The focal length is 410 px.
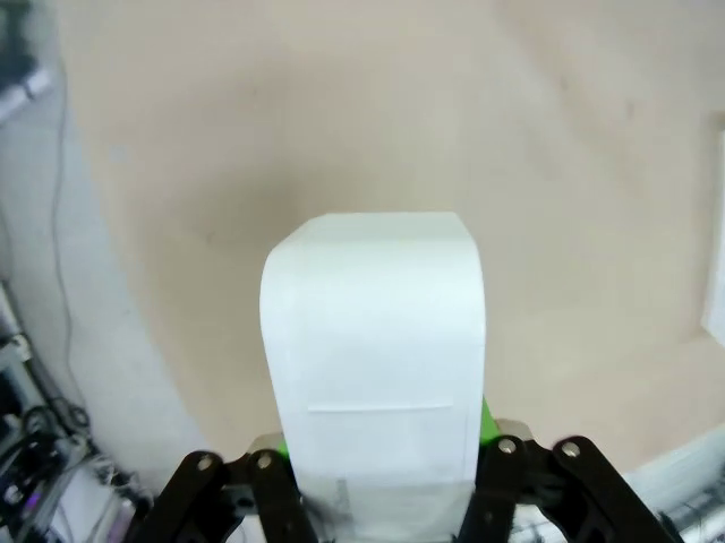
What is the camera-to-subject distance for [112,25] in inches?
7.59

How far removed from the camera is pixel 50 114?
0.90 metres

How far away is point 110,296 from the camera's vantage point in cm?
114.9

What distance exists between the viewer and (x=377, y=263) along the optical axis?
0.275ft

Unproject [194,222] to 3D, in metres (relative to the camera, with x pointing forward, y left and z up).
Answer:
(0.250, 0.109, 0.036)

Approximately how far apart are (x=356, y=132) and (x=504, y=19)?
0.389 feet

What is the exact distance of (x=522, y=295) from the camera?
0.28 m

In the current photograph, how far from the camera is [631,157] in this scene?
0.797 ft

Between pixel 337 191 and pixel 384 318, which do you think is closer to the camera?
pixel 384 318

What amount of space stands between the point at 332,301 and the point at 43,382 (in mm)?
1814

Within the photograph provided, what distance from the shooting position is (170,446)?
4.591 feet

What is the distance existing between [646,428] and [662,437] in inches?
1.84

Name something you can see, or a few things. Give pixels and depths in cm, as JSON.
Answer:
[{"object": "block", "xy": [374, 339], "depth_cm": 8.4}]

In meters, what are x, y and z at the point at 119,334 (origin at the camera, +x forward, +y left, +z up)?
(1.205, 0.814, -0.190)

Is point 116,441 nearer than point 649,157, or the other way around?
point 649,157

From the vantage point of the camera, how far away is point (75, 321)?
3.870ft

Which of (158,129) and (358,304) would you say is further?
(158,129)

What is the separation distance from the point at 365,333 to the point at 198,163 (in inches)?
7.91
